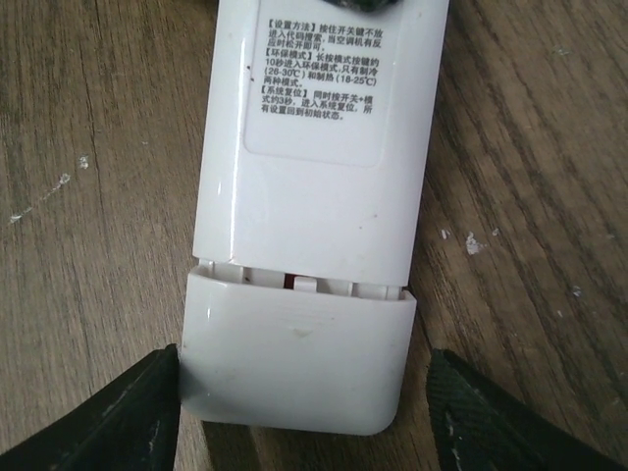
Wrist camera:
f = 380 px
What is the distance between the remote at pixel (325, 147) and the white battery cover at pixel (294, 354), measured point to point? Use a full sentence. The distance from the remote at pixel (325, 147) to the white battery cover at pixel (294, 354) is 4.8 cm.
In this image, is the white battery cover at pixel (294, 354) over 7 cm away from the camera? Yes
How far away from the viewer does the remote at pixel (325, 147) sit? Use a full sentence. In camera coordinates, the remote at pixel (325, 147) has a depth of 8.7 cm.
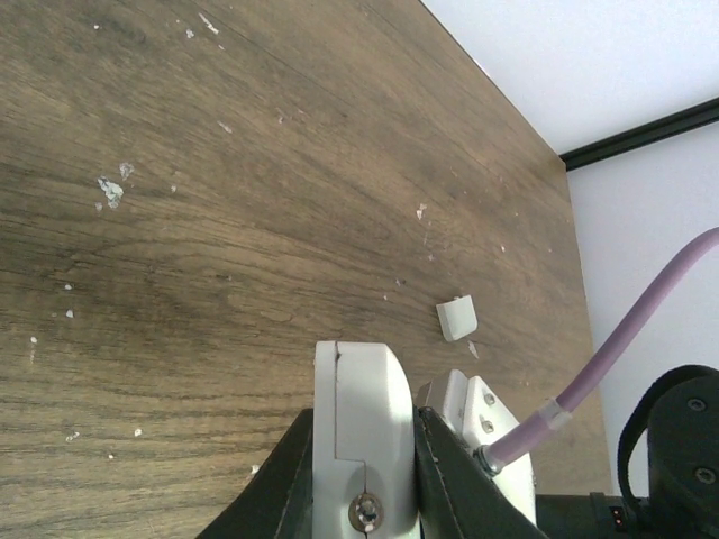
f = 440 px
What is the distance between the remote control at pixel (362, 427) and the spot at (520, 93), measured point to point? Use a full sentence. The distance from the remote control at pixel (362, 427) to the spot at (520, 93) is 78.1 cm.
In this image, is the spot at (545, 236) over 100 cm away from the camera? No
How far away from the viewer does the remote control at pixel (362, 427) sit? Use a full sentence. In camera coordinates, the remote control at pixel (362, 427) has a depth of 8.0 cm.
